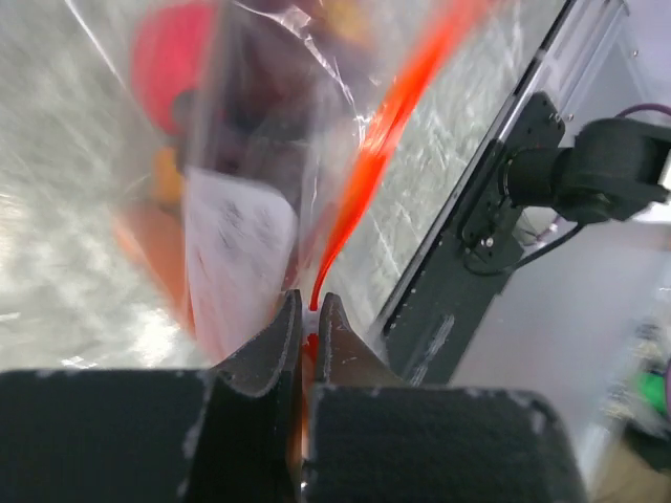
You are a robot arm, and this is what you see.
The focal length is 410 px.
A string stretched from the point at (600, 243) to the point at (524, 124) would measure 25.6 centimeters.
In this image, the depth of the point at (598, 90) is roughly 52.6 centimeters.
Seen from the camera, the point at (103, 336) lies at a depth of 28.6 centimeters.
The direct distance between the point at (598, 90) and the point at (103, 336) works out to 62.1 centimeters.
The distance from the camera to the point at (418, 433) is 3.1 centimeters.
